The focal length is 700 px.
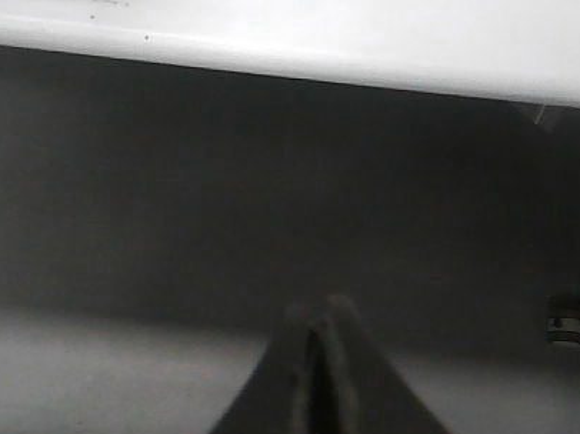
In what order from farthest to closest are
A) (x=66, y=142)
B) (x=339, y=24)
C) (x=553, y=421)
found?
(x=66, y=142)
(x=553, y=421)
(x=339, y=24)

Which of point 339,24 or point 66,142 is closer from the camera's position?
point 339,24

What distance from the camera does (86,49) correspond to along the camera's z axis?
38.7 centimetres

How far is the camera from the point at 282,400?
0.083 m

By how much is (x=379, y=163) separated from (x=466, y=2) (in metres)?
0.714

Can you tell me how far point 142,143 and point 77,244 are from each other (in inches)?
7.22

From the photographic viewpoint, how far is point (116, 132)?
3.680ft

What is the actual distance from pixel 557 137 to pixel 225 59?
0.862m

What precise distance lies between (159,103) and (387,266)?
1.467 ft

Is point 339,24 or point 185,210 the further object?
point 185,210

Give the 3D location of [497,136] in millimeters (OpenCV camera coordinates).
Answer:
(333, -129, 1111)

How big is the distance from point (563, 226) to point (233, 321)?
1.699 ft

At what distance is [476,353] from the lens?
1014mm

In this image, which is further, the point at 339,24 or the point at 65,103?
the point at 65,103

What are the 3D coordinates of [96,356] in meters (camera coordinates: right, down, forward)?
(-0.274, 0.196, 1.029)

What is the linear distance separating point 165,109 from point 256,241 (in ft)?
0.875

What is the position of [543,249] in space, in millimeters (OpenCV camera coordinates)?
(382, 48, 1058)

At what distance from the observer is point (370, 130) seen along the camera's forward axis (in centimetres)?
111.5

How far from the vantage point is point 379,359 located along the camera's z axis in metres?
0.094

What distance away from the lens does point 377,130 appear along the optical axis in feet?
3.657

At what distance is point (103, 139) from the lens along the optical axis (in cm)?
111.8

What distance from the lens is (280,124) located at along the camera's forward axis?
1.122m

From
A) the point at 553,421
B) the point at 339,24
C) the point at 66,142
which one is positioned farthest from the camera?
the point at 66,142
